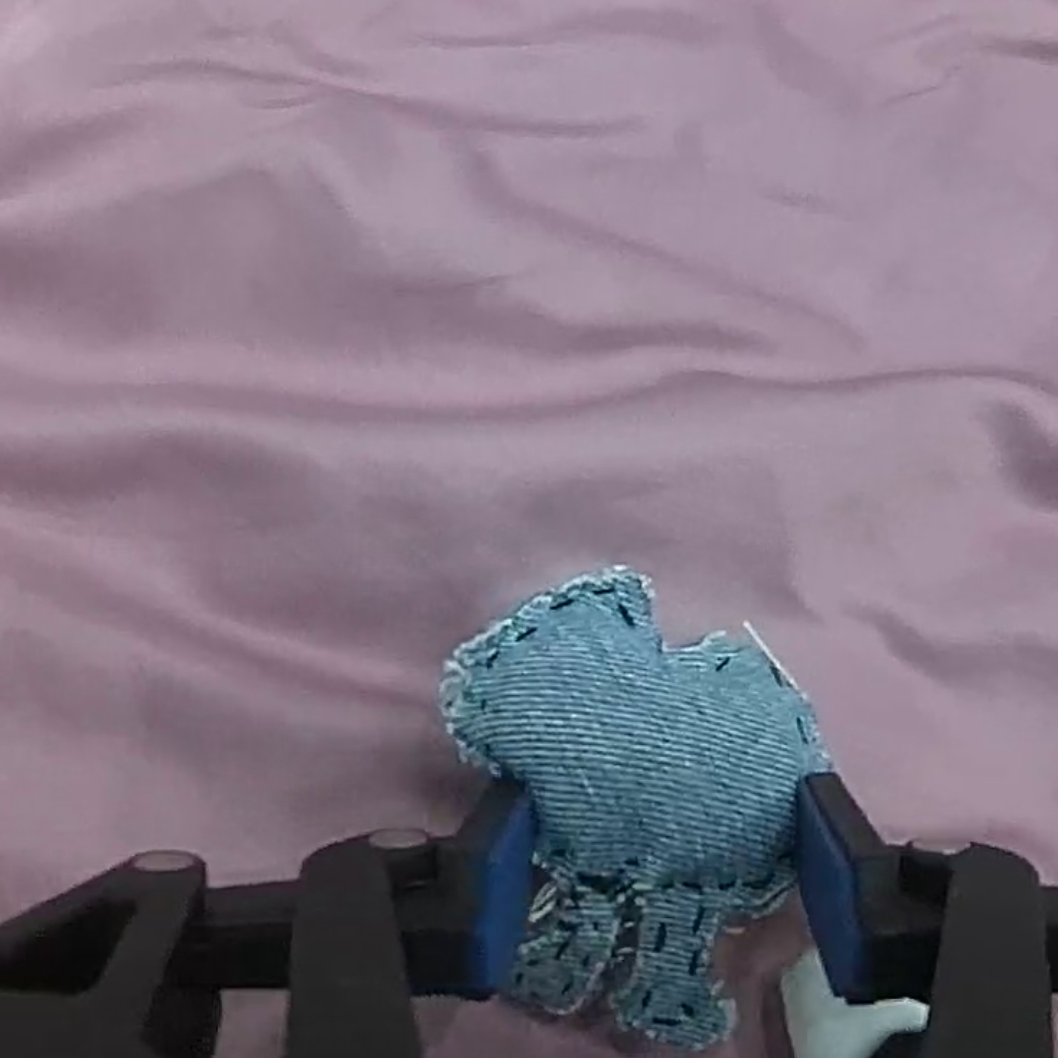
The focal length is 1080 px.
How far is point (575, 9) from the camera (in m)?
0.227
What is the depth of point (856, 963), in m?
0.100
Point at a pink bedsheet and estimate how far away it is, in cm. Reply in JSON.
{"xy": [294, 129], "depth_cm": 19.7}
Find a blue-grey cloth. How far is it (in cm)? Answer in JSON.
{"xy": [663, 760], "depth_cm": 13.4}
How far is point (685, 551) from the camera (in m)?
0.188
